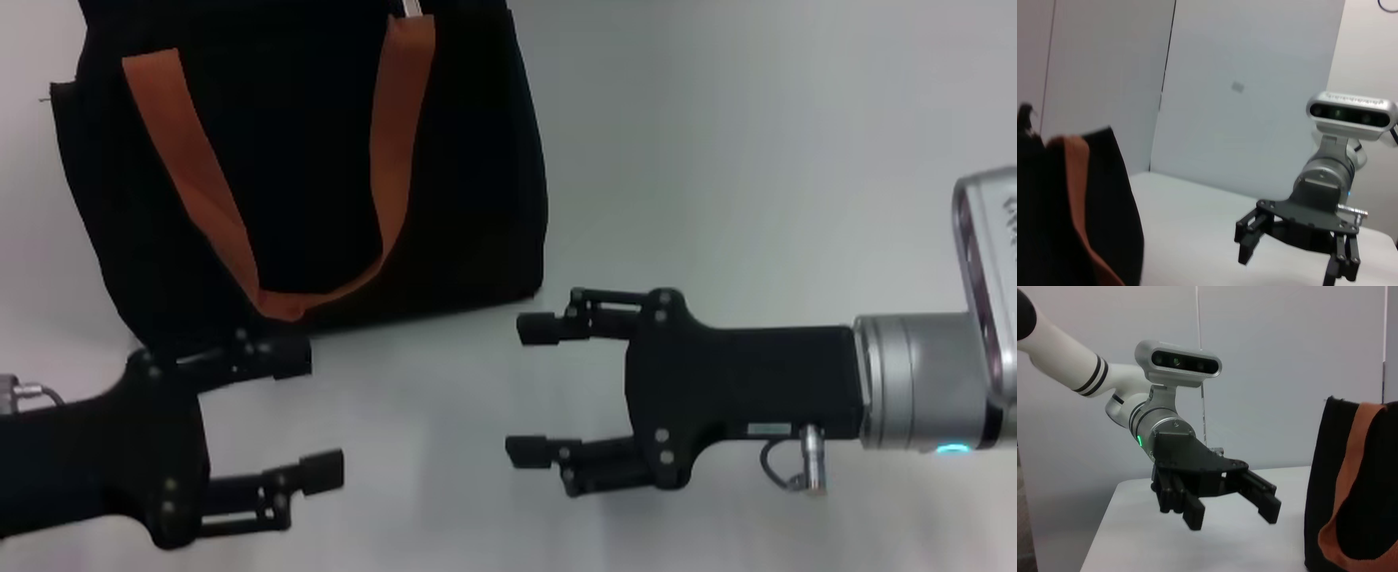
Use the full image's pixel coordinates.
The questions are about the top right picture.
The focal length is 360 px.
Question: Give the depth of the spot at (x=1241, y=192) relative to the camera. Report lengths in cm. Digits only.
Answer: 94.3

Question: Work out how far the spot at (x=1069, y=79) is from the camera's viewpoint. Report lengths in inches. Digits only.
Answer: 24.0

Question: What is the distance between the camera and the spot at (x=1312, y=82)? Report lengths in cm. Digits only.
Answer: 88.4

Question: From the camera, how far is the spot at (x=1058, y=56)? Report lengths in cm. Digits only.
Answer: 57.3

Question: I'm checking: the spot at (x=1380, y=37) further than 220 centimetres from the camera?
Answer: No.

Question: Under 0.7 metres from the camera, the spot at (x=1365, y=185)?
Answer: No.

